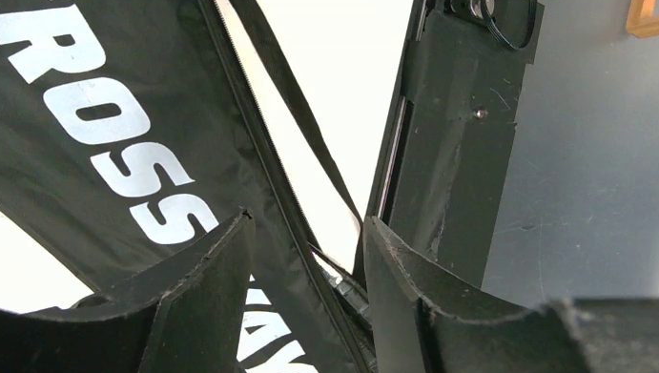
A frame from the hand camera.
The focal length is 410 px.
far object the spot at pixel (218, 196) vs the spot at pixel (476, 184): The spot at pixel (476, 184).
nearer item, the spot at pixel (290, 72) vs the spot at pixel (1, 58): The spot at pixel (1, 58).
closer to camera (the spot at pixel (434, 166) vs the spot at pixel (318, 297)): The spot at pixel (318, 297).
the spot at pixel (346, 314) z-depth: 35.0 centimetres.
the spot at pixel (476, 184) ↔ the spot at pixel (290, 72) distance: 22.6 centimetres.
